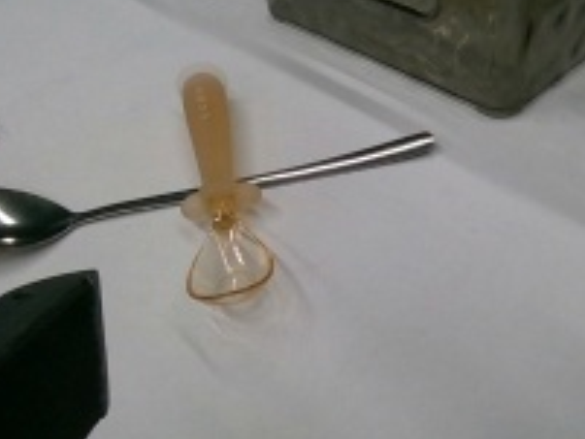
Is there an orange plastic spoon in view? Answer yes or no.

yes

